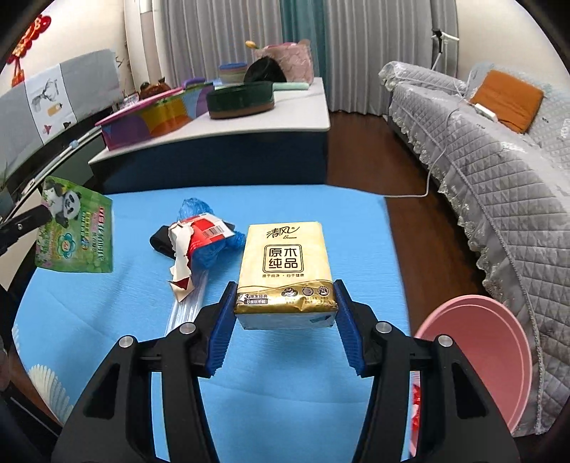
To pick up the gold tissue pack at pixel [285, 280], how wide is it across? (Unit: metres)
0.050 metres, roughly.
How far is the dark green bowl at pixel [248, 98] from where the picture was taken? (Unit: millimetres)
Around 346 millimetres.
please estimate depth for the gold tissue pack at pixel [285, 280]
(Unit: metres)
Roughly 0.115 metres from the viewpoint.
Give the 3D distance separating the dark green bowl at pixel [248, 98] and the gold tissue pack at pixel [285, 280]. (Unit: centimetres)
I'd say 36.6 centimetres.
